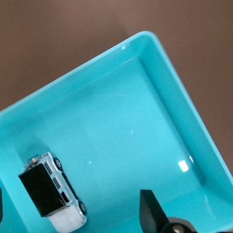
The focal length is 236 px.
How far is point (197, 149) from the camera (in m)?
0.29
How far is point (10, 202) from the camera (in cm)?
36.1
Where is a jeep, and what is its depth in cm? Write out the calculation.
Pixel: (51, 192)
Opposite edges: (33, 157), (74, 230)
Apparent span = √((74 - 33)² + (230 - 157)²) = 84 px
Real span ≈ 11.3 cm
Distance from the camera = focal length × real span / apparent span = 236 × 11.3 / 84 = 31.7 cm
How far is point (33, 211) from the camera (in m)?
0.36
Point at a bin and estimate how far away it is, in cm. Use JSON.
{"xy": [135, 119], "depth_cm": 33.2}
